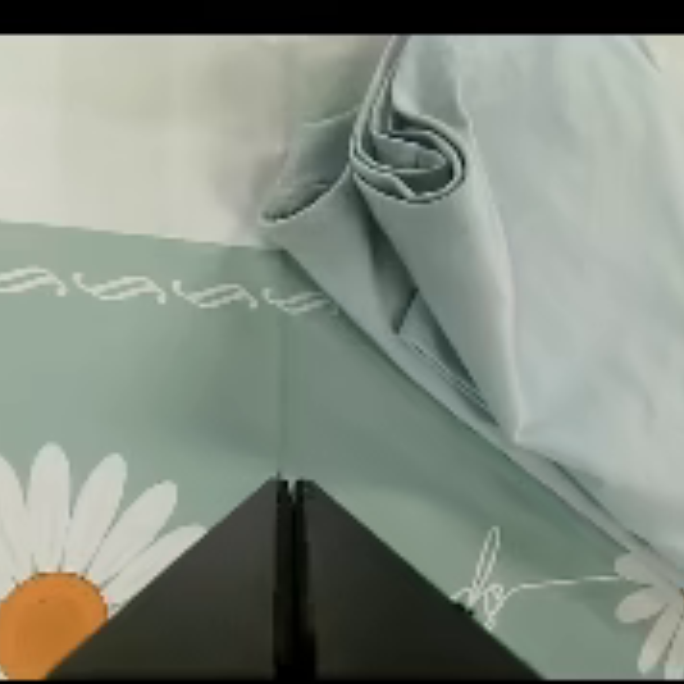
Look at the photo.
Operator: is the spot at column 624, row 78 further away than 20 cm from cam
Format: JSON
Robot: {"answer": true}
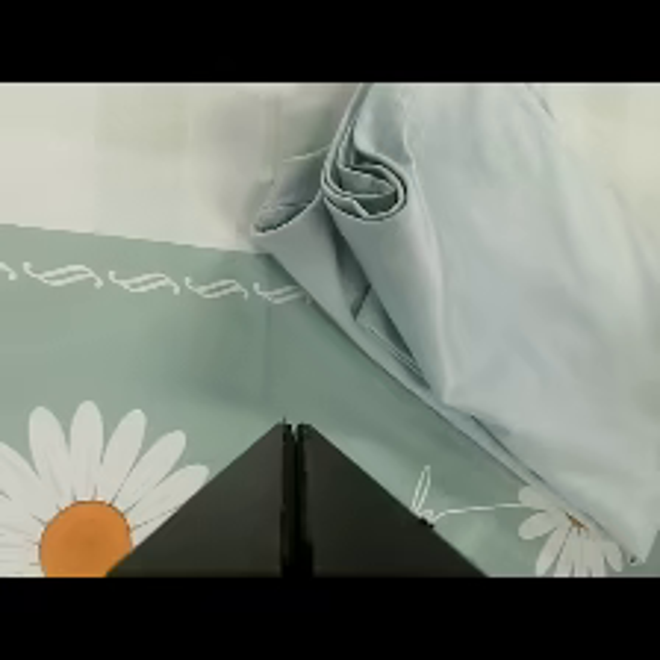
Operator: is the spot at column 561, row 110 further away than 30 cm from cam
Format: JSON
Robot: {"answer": true}
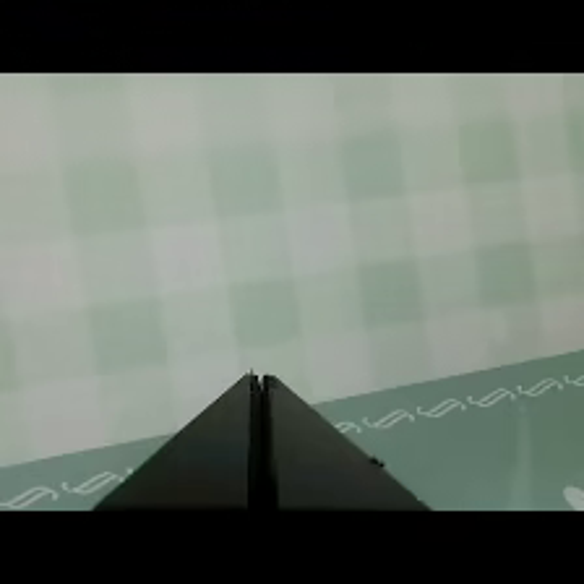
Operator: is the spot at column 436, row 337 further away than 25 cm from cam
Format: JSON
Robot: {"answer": true}
